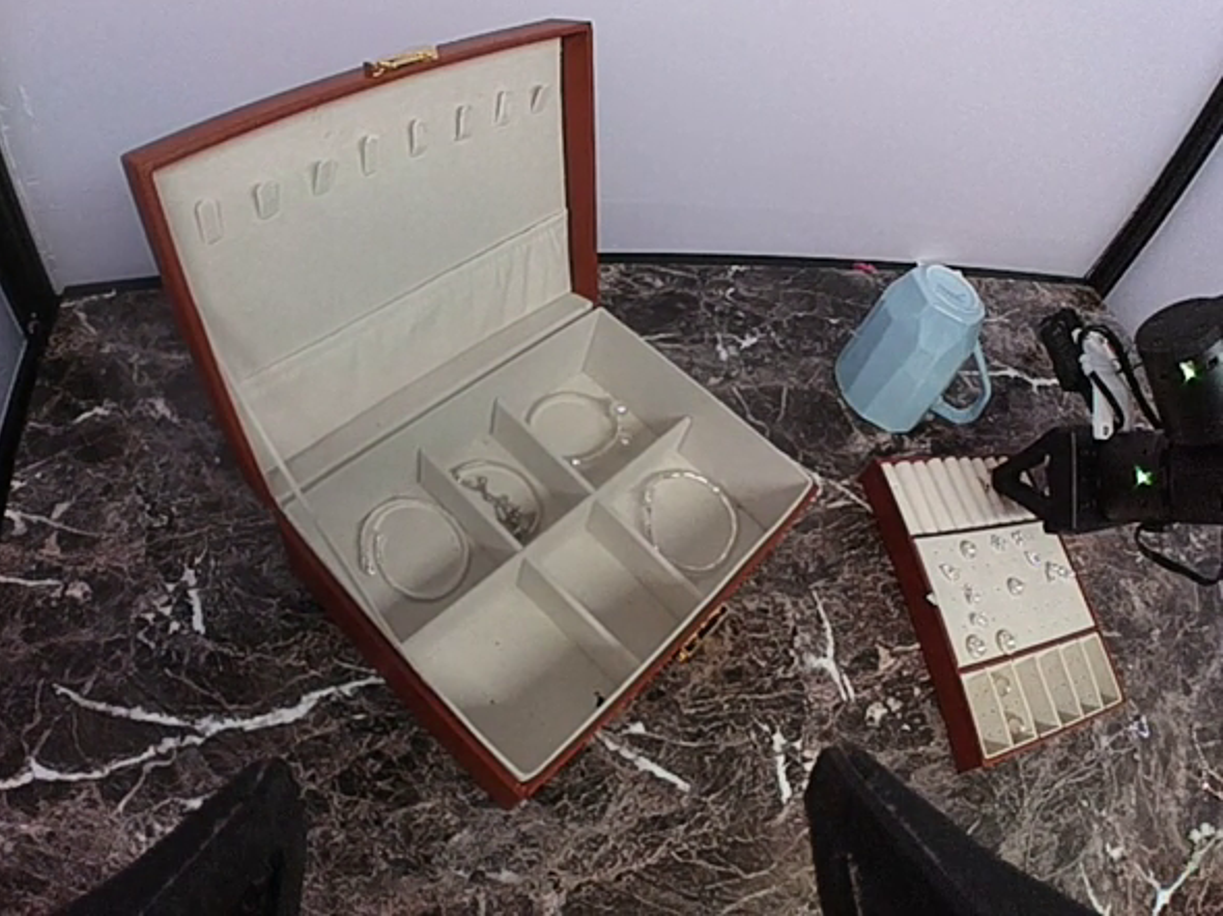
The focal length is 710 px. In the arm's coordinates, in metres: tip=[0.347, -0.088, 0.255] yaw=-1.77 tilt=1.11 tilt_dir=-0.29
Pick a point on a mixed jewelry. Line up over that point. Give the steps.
Mixed jewelry: pixel (1014, 585)
Spot straight below the gripper: (464, 874)
Gap right in the image ≈ 0.345 m
Gap up in the image ≈ 0.143 m
Image right, in the arm's axes = (cos(yaw), sin(yaw)) = (cos(-1.77), sin(-1.77)) = (-0.198, -0.980)
Image up, in the arm's axes = (-sin(yaw), cos(yaw)) = (0.980, -0.198)
Move = gap right · image right + gap up · image up = 0.345 · (-0.198, -0.980) + 0.143 · (0.980, -0.198) = (0.072, -0.366) m
Target = tip + move = (0.347, -0.088) + (0.072, -0.366) = (0.419, -0.454) m
Length of the move = √(0.072² + (-0.366)²) = 0.373 m
Already lined up (within 0.02 m)? 0.373 ≥ 0.02, so no
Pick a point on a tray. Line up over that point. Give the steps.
Tray: pixel (1043, 684)
Spot straight below the gripper: (464, 874)
Gap right in the image ≈ 0.352 m
Gap up in the image ≈ 0.074 m
Image right, in the arm's axes = (cos(yaw), sin(yaw)) = (cos(-1.77), sin(-1.77)) = (-0.198, -0.980)
Image up, in the arm's axes = (-sin(yaw), cos(yaw)) = (0.980, -0.198)
Move = gap right · image right + gap up · image up = 0.352 · (-0.198, -0.980) + 0.074 · (0.980, -0.198) = (0.003, -0.360) m
Target = tip + move = (0.347, -0.088) + (0.003, -0.360) = (0.350, -0.448) m
Length of the move = √(0.003² + (-0.360)²) = 0.360 m
Already lined up (within 0.02 m)? 0.360 ≥ 0.02, so no
